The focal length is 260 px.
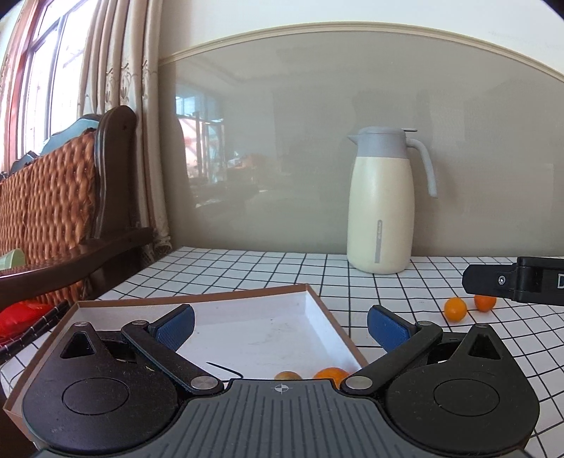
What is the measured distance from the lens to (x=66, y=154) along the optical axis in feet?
1.704

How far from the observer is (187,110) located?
594mm

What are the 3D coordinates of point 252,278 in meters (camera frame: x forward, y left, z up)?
(0.471, 0.053, -0.062)

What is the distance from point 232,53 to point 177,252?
0.524 metres

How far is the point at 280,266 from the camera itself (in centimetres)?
52.1

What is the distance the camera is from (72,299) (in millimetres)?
505

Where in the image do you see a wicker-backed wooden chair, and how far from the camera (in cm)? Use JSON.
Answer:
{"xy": [56, 211], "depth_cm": 52.3}

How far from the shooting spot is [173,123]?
2.005 feet

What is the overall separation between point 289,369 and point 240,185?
469mm

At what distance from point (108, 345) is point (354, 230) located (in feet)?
1.464

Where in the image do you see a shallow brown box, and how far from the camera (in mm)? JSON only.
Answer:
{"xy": [328, 314], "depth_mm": 275}

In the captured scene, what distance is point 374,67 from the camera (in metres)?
0.470

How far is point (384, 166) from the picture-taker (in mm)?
415

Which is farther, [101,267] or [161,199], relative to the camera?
[161,199]

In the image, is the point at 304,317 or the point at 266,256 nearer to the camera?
the point at 304,317

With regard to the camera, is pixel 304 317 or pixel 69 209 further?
pixel 69 209

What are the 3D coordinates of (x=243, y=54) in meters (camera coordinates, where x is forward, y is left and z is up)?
(0.523, 0.094, 0.467)

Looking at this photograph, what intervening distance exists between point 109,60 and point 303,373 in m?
0.899

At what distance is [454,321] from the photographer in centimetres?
28.9
